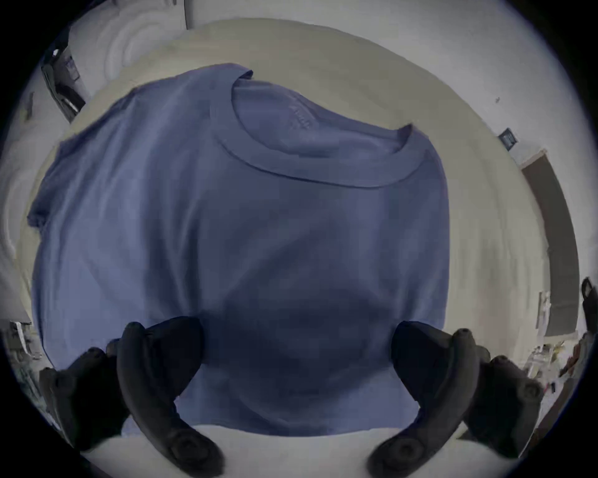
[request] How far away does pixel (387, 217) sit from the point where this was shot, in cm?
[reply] It's 10.9 centimeters away.
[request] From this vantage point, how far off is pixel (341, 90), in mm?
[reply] Maybe 140 millimeters.
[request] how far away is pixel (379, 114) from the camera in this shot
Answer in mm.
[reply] Maybe 139 millimeters.
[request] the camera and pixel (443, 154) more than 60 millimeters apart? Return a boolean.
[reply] true
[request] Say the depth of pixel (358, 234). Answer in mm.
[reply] Roughly 105 millimeters from the viewpoint.
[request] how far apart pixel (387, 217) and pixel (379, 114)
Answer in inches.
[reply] Around 4.7 inches.
